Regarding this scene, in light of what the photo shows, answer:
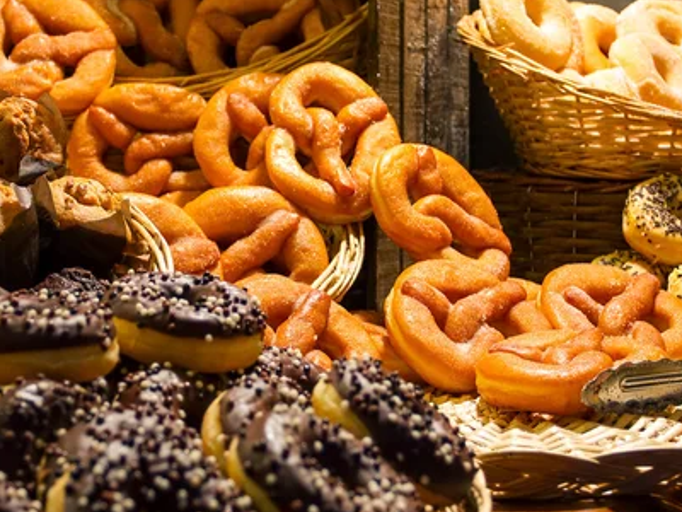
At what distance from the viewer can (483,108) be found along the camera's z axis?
12.2 ft

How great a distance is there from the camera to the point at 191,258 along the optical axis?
2401 mm

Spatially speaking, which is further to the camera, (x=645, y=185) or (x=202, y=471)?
(x=645, y=185)

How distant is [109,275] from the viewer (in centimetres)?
198

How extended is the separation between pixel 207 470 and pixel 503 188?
2475mm

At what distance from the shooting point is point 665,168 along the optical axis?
127 inches

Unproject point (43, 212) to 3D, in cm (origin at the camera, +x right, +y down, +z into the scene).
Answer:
(-55, -8, 186)

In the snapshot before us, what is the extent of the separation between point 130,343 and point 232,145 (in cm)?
167

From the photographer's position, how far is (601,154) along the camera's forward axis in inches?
125

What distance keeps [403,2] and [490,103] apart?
0.73 meters

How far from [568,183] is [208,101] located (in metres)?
1.20

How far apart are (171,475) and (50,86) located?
207cm

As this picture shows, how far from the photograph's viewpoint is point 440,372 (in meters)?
2.25

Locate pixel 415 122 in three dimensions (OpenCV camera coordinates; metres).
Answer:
(0.23, -0.41, 3.15)

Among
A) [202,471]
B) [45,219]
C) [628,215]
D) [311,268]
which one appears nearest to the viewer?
[202,471]

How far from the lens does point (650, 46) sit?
136 inches

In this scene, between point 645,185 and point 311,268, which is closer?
point 311,268

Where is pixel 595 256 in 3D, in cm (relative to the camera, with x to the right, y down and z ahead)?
(81, 0, 333)

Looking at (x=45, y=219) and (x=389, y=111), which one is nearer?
(x=45, y=219)

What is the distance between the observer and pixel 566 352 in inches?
83.1

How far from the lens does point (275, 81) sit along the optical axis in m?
2.99

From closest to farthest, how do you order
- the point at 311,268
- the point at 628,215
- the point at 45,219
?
1. the point at 45,219
2. the point at 311,268
3. the point at 628,215

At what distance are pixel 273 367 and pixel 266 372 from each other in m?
0.03
